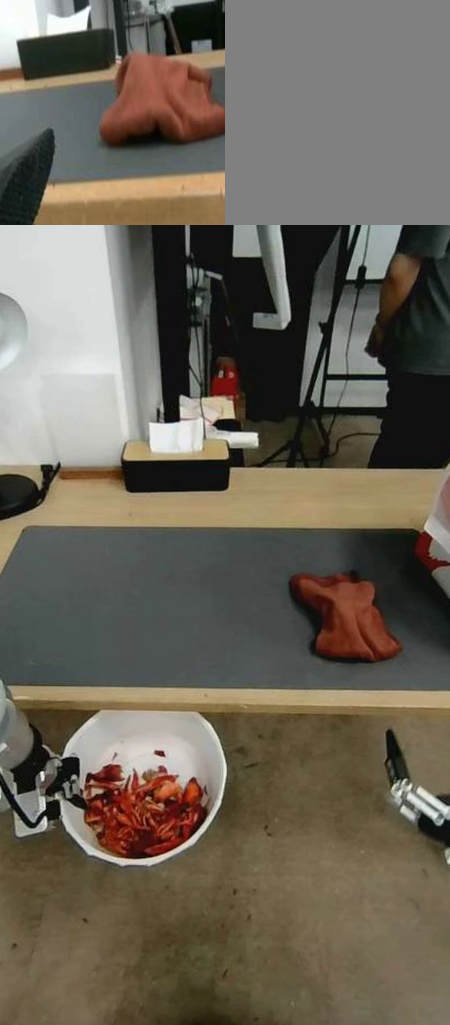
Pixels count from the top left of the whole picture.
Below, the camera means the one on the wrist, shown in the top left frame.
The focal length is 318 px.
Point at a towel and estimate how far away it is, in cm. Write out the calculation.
Position in the image: (162, 101)
Edge pixels: (161, 56), (165, 137)
Span in the image = √((165 - 161)² + (137 - 56)²) = 81 px
Physical span ≈ 8.6 cm
Depth = focal length · physical span / span in the image = 318 · 8.6 / 81 = 33.8 cm
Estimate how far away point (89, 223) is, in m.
0.24
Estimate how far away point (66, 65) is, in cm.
84.2
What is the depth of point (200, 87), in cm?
36.1
